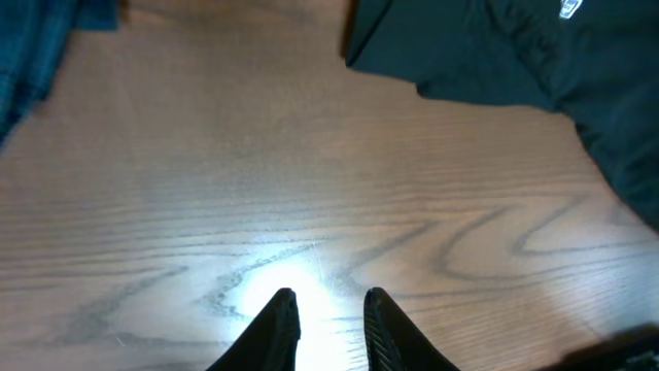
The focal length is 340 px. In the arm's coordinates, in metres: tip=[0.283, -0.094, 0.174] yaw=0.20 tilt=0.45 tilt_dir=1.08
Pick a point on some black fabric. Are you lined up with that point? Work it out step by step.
Black fabric: at (486, 52)
Where the gripper would land: (263, 201)
Gap right in the picture ≈ 0.198 m
Gap up in the picture ≈ 0.132 m
Picture right, in the arm's axes = (cos(yaw), sin(yaw)) = (cos(0.20), sin(0.20)) = (0.980, 0.199)
Picture up, in the arm's axes = (-sin(yaw), cos(yaw)) = (-0.199, 0.980)
Move = gap right × picture right + gap up × picture up = 0.198 × (0.980, 0.199) + 0.132 × (-0.199, 0.980) = (0.168, 0.169) m
Target = tip + move = (0.283, -0.094) + (0.168, 0.169) = (0.451, 0.075) m
Length of the move = √(0.168² + 0.169²) = 0.238 m
Lined up (within 0.02 m)? 0.238 ≥ 0.02, so no
